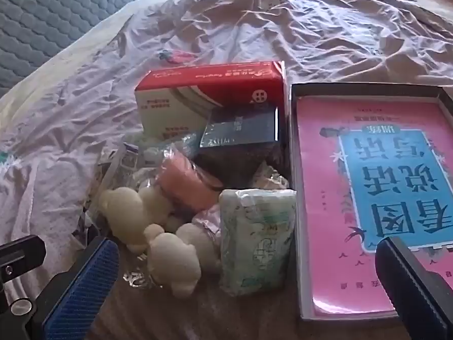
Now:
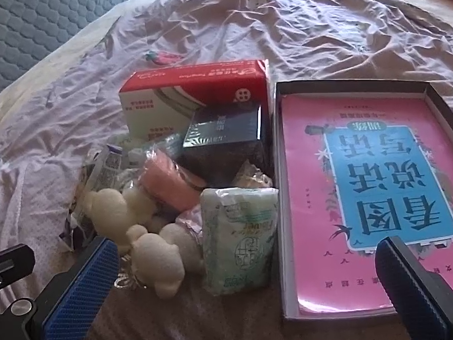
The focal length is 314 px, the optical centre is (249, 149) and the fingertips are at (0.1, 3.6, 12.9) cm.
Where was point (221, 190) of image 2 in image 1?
[241, 191]
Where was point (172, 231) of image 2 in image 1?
[189, 231]
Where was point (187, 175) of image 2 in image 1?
[204, 175]
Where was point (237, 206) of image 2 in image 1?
[257, 207]
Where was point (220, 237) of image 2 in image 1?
[239, 238]
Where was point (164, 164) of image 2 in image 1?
[181, 164]
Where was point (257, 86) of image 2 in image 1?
[273, 88]
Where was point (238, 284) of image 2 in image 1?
[255, 285]
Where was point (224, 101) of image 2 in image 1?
[241, 101]
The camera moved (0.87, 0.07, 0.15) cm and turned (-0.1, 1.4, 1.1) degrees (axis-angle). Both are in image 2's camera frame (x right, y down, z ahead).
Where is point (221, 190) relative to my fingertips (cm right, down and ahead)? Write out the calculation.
Match in image 1: (241, 191)
Lens distortion: small
With the camera's turn undone = (241, 191) rotated by (0.1, -1.4, -1.1) degrees = (234, 191)
Shift in x = 234 - 221 = 13 px
Pixels from centre = 234 - 249 = -15 px
Depth = (focal length · move right - pixels from centre · move ahead) / shift = (314 · 0.87 - (-15) · 0.15) / 13 = (273.18 - (-2.25)) / 13 = 275.43 / 13 = 21.2 cm
Right of the camera = (x - centre x) · depth / focal length = (221 - 249) · 21.2 / 314 = -1.9 cm
Down from the camera = (y - centre y) · depth / focal length = (190 - 149) · 21.2 / 314 = 2.8 cm
Offset = (right, down, depth) - fingertips = (-1.9, 2.8, 21.2) - (0.1, 3.6, 12.9) = (-2.0, -0.8, 8.3) cm
Would closing now pinch that exact spot? no
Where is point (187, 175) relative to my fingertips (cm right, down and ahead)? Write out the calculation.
Match in image 1: (204, 175)
Lens distortion: small
With the camera's turn undone = (204, 175) rotated by (0.1, -1.4, -1.1) degrees = (197, 175)
Shift in x = 197 - 187 = 10 px
Pixels from centre = 197 - 249 = -52 px
Depth = (focal length · move right - pixels from centre · move ahead) / shift = (314 · 0.87 - (-52) · 0.15) / 10 = (273.18 - (-7.8)) / 10 = 280.98 / 10 = 28.1 cm
Right of the camera ≈ -5.7 cm
Down from the camera ≈ 2.3 cm
Offset = (right, down, depth) - fingertips = (-5.7, 2.3, 28.1) - (0.1, 3.6, 12.9) = (-5.8, -1.3, 15.2) cm
Would closing now pinch that exact spot? no
